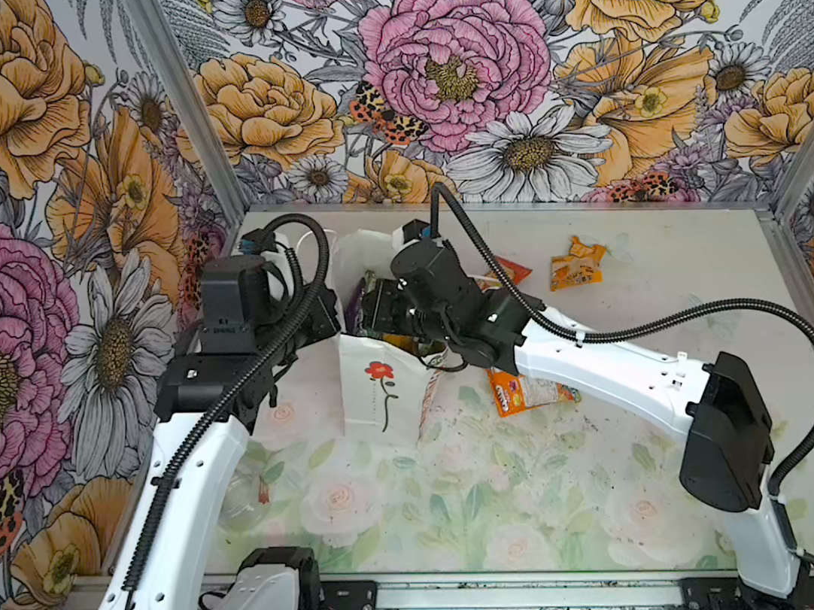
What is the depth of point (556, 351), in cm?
55.4
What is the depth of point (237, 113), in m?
1.079
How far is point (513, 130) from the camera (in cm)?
111.8
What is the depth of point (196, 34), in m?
0.959
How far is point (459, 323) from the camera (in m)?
0.611
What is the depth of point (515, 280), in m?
1.085
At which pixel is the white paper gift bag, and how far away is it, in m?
(380, 390), 0.789 m
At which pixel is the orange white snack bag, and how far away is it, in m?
(511, 392), 0.917 m
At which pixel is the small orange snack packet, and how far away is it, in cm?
(582, 267), 109.4 cm
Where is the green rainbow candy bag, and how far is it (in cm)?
(384, 317), 69.5 cm
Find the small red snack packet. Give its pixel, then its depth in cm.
(514, 274), 108.2 cm
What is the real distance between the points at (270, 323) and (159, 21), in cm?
63.2
